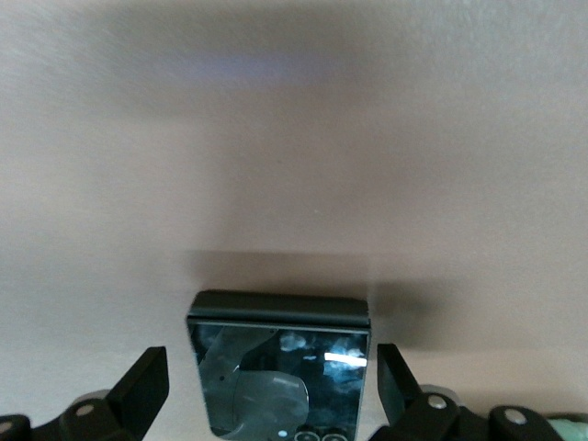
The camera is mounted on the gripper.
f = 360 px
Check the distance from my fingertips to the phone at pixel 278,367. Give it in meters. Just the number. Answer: 0.019
